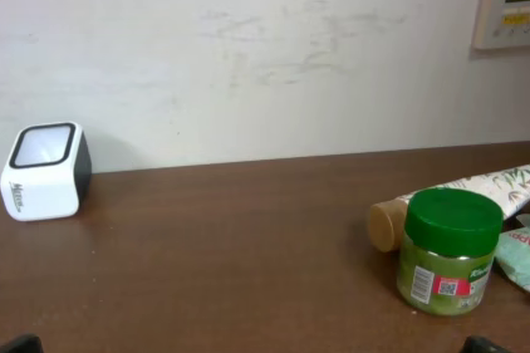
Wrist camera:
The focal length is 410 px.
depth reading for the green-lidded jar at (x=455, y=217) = 0.295 m
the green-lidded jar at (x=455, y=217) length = 0.100 m
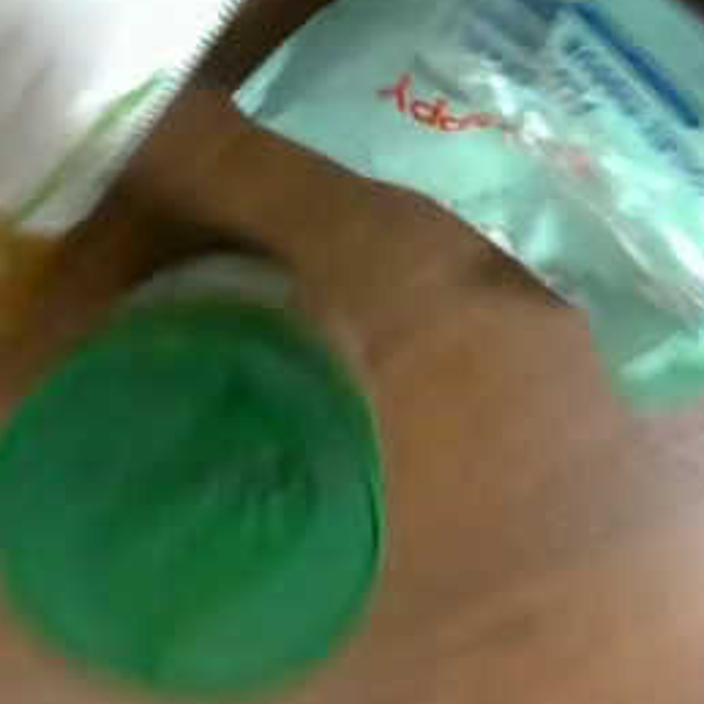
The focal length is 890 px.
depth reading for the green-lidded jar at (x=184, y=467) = 0.136 m
